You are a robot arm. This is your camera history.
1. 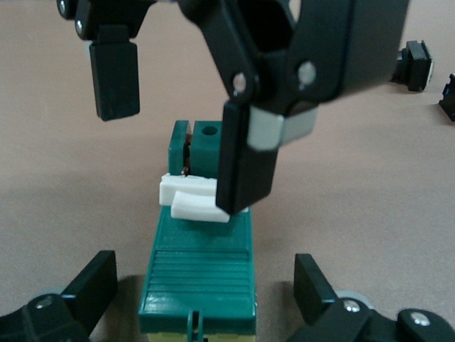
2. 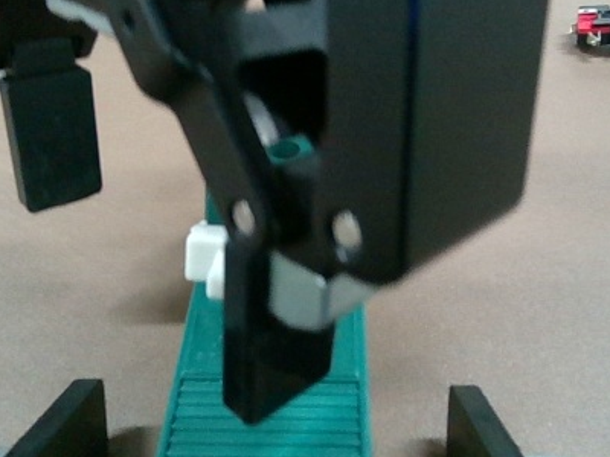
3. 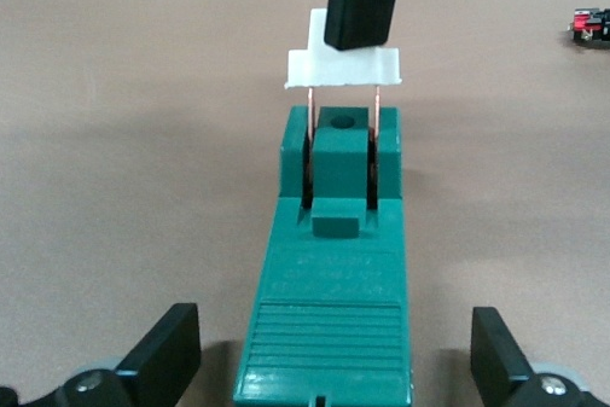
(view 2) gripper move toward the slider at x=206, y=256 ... 1.3 cm left; 5.2 cm up; 3.2 cm back
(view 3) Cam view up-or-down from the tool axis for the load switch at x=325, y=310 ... up
